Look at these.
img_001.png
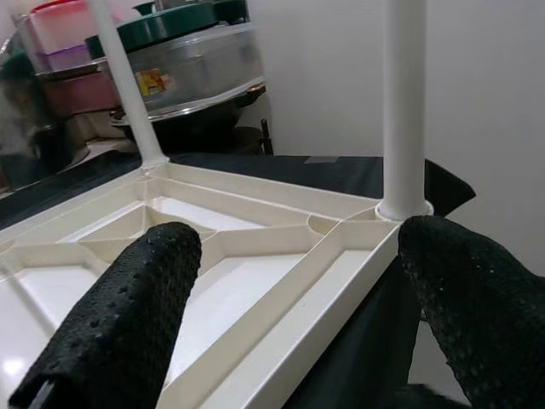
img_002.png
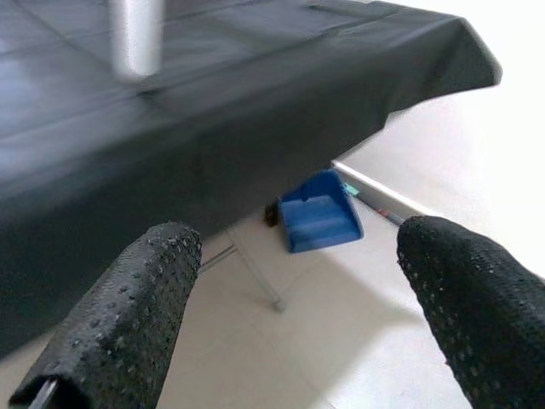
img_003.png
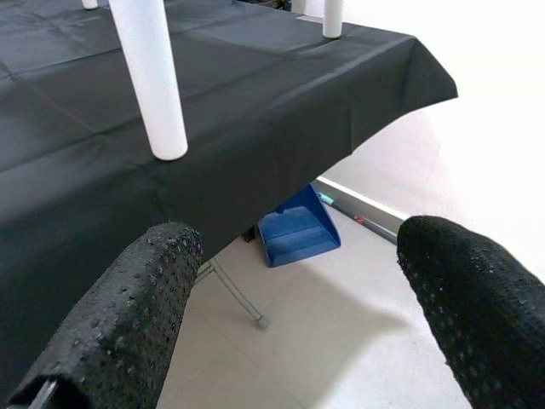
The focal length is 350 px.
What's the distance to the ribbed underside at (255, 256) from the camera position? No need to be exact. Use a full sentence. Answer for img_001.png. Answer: The ribbed underside at (255, 256) sits 14 inches from the camera.
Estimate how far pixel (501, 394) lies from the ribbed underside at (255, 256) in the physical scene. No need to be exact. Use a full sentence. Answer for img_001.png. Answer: Going straight from the ribbed underside at (255, 256) to pixel (501, 394) covers 12 inches.
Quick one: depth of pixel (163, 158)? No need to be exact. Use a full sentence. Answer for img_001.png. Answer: Pixel (163, 158) is at a depth of 27 inches.
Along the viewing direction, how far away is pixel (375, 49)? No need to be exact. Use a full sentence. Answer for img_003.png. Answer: The camera sees pixel (375, 49) at a depth of 18 inches.
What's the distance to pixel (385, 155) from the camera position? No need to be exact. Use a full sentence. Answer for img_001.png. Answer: Seen from the camera, pixel (385, 155) lies at a depth of 13 inches.
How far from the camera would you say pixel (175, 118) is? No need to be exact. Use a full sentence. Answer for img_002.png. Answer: The estimated depth of pixel (175, 118) from the camera is 10 inches.
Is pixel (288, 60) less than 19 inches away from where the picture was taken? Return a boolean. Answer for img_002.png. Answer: true
